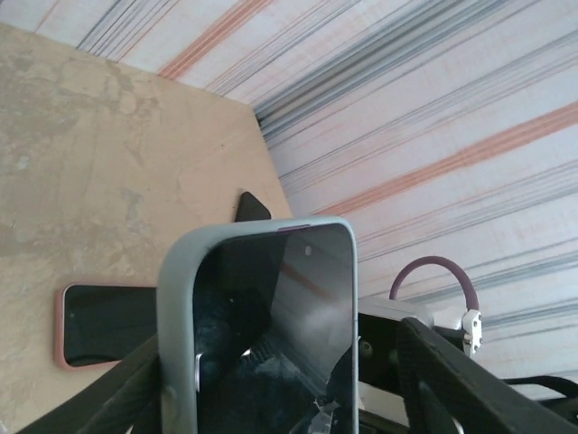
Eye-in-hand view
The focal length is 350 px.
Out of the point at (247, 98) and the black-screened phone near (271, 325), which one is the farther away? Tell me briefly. the point at (247, 98)
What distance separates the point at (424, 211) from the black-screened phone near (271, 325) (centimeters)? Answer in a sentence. That's roughly 65.2 cm.
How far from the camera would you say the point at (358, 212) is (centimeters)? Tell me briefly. Around 74.0 cm.
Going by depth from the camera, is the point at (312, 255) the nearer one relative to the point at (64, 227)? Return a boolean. true
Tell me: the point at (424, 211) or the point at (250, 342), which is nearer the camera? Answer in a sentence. That's the point at (250, 342).
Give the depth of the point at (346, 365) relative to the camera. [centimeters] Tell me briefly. Maybe 11.5 cm.
